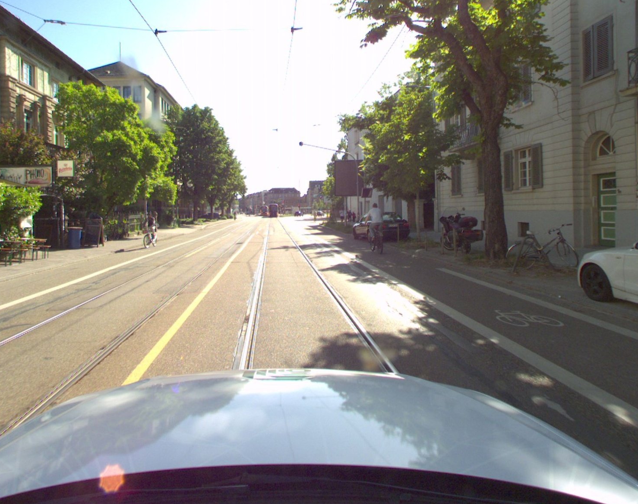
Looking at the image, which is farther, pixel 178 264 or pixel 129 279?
pixel 178 264

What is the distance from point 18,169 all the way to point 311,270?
636 inches

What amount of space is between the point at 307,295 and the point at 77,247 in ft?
52.1

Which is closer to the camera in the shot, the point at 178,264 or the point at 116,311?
the point at 116,311

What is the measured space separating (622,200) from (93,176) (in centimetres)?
2356

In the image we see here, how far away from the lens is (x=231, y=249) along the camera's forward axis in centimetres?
1694

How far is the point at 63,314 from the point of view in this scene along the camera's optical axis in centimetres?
606

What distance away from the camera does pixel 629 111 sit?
42.3 ft

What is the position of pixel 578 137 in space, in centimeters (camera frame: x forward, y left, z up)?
(1476, -846, 385)

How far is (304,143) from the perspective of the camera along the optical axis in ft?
95.9

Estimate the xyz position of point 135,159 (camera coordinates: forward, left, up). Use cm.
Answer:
(2326, 1101, 542)

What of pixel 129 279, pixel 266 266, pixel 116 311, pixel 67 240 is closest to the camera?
pixel 116 311

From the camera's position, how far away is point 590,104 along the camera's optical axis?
14.3 m

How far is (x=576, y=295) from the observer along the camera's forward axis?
783 cm

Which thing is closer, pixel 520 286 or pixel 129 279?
pixel 520 286

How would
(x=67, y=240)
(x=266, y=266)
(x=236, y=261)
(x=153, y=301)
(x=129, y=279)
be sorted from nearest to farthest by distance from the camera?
(x=153, y=301)
(x=129, y=279)
(x=266, y=266)
(x=236, y=261)
(x=67, y=240)

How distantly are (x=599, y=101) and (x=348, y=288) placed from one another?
1130cm

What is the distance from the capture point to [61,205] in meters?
18.9

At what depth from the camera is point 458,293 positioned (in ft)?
25.8

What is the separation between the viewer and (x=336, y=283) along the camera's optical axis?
8908 millimetres

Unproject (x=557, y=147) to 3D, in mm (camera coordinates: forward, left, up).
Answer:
(15615, -8223, 3718)

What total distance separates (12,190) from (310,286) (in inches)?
513

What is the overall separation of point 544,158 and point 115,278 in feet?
50.2
